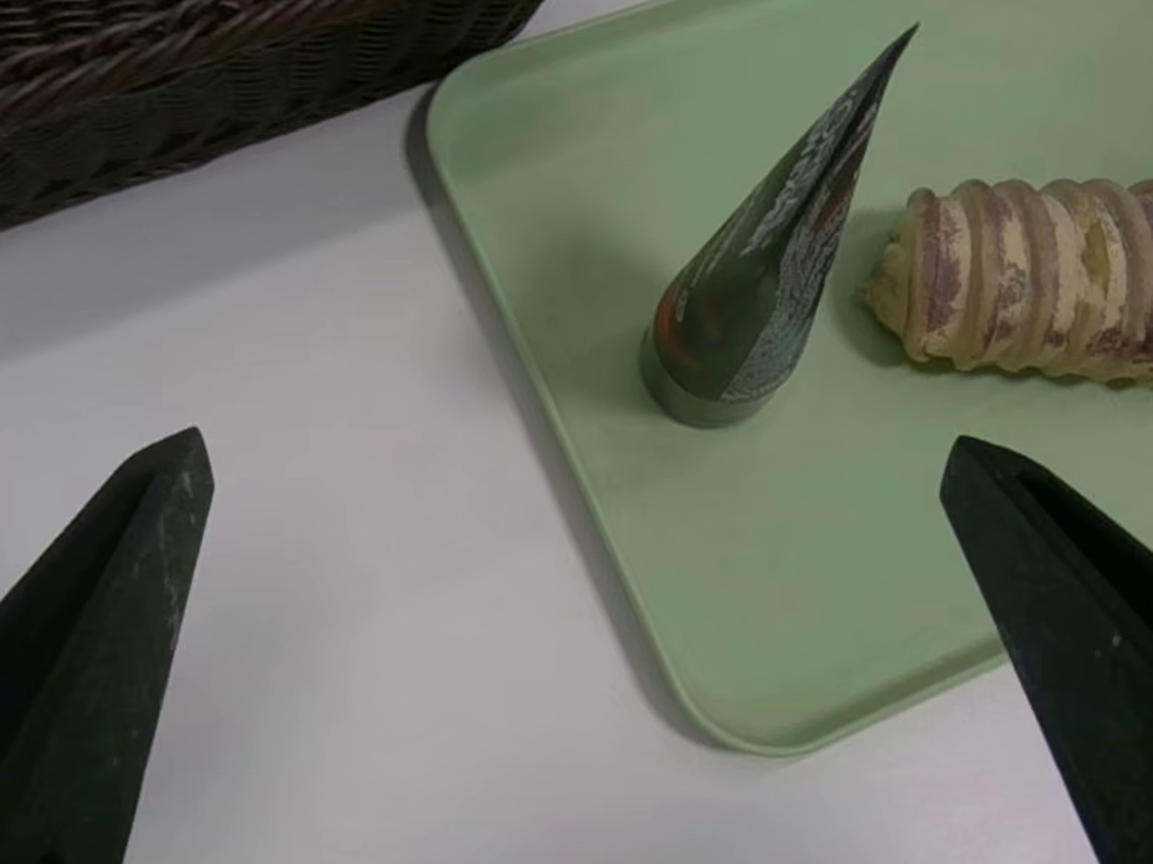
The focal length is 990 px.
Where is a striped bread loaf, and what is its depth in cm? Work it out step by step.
Position in the image: (1104, 282)
Opposite edges: (1097, 180), (1097, 382)
Size in pixels = 382 - 180 = 202 px
Actual size: about 6.7 cm
Distance = focal length * actual size / size in pixels = 990 * 6.7 / 202 = 32.8 cm
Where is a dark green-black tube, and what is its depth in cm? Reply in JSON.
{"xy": [765, 274], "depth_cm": 23.1}
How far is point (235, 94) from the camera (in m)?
0.32
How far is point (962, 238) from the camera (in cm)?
31.6
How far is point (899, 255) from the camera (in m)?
0.33
